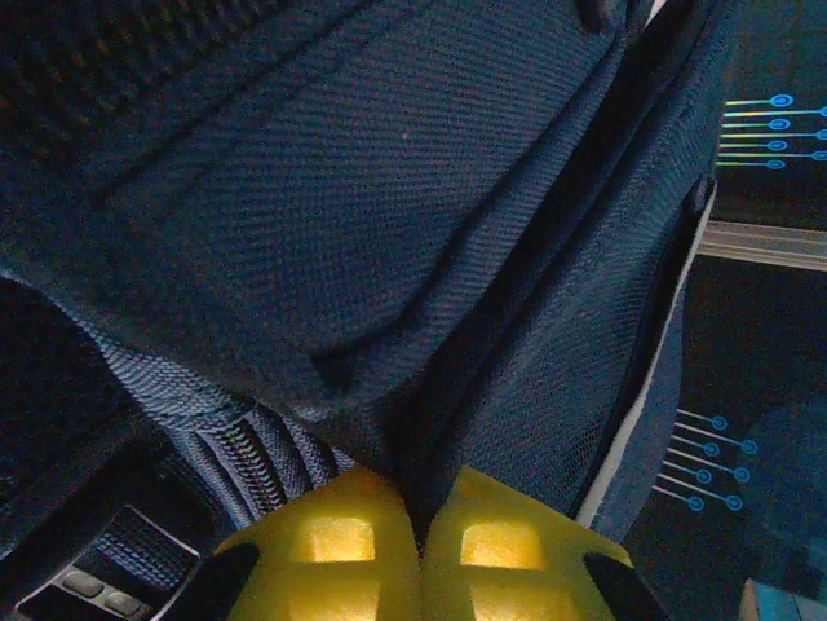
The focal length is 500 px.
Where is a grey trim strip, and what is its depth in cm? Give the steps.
Pixel: (799, 249)
Opposite edges: (762, 261), (766, 226)
Apparent size = √((766 − 762)² + (261 − 226)²) = 35 px
Physical size ≈ 4.7 cm
Depth = focal length × physical size / apparent size = 500 × 4.7 / 35 = 67.1 cm
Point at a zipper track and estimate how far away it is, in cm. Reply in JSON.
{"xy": [73, 70], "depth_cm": 6.0}
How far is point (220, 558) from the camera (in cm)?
6.1
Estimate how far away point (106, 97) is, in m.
0.062
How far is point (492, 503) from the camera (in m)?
0.074
